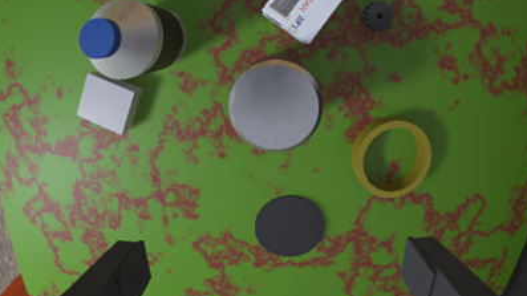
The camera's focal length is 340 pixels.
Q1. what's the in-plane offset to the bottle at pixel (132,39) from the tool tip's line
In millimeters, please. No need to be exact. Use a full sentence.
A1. The offset is 108 mm to the left and 78 mm up.

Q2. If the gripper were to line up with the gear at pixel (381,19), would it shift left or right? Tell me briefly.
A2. The answer is right.

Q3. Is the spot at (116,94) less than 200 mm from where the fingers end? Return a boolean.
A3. False

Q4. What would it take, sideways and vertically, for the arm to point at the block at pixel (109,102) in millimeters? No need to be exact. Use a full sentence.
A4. Move 179 mm to the left and 19 mm up to align with the block at pixel (109,102).

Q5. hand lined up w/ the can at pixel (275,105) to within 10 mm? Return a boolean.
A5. False

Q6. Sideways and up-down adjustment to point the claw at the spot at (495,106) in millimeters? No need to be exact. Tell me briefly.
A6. Jog 285 mm to the right and 13 mm up.

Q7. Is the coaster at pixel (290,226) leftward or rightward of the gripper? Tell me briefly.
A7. The coaster at pixel (290,226)? right.

